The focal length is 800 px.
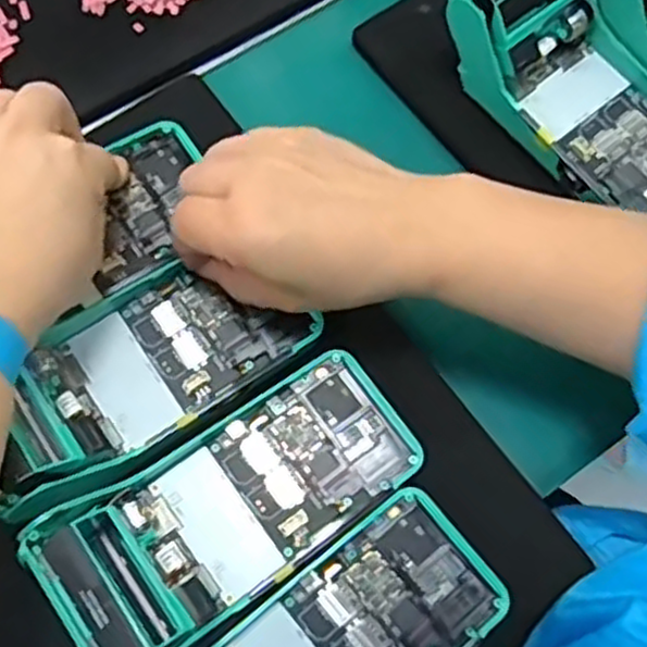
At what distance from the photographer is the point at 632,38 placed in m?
0.435

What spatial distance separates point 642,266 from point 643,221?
0.028 metres

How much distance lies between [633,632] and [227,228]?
218 mm

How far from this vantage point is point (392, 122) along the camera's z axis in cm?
46.7

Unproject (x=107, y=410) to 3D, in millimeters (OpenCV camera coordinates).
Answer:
(-104, 42, 385)

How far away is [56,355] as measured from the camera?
39.2 cm

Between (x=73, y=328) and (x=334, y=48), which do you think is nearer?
(x=73, y=328)

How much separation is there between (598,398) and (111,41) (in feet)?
1.084

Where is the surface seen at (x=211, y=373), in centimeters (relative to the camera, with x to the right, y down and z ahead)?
(-5.4, 2.5, 39.1)

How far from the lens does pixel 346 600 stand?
35.8cm

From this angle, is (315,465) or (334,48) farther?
(334,48)

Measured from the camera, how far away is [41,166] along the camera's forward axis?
1.063 ft

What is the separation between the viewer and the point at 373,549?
0.366 metres

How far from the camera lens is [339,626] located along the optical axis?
0.354 metres

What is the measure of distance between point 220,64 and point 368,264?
187 millimetres

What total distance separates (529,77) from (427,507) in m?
0.246

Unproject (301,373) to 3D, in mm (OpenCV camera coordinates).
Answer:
(-10, 25, 391)

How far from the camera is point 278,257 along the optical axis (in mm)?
340

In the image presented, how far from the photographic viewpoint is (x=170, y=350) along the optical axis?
1.298 ft

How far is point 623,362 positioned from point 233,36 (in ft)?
0.927
